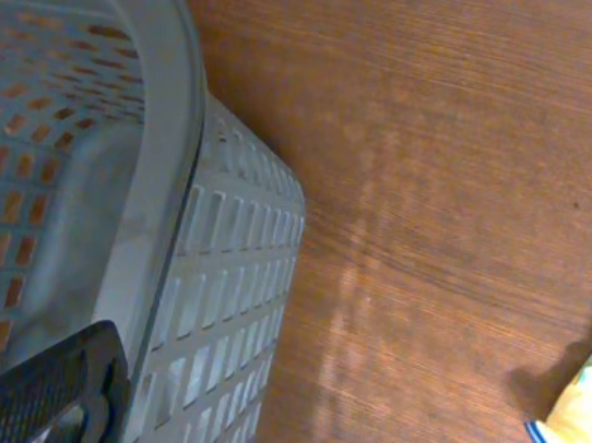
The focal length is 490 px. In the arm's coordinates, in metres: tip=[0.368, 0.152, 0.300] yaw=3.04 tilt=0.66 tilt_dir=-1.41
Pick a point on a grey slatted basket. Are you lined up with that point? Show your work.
Grey slatted basket: at (54, 114)
Going straight down, the gripper lands at: (443, 283)
Offset right in the picture ≈ -0.300 m
Offset up in the picture ≈ 0.129 m
Picture right, in the arm's axes = (cos(yaw), sin(yaw)) = (cos(3.04), sin(3.04)) = (-0.995, 0.101)
Picture up, in the arm's axes = (-sin(yaw), cos(yaw)) = (-0.101, -0.995)
Move = offset right · picture right + offset up · picture up = -0.300 · (-0.995, 0.101) + 0.129 · (-0.101, -0.995) = (0.285, -0.159) m
Target = tip + move = (0.368, 0.152) + (0.285, -0.159) = (0.653, -0.007) m
Length of the move = √(0.285² + (-0.159)²) = 0.326 m
Lined up (within 0.02 m)? 0.326 ≥ 0.02, so no
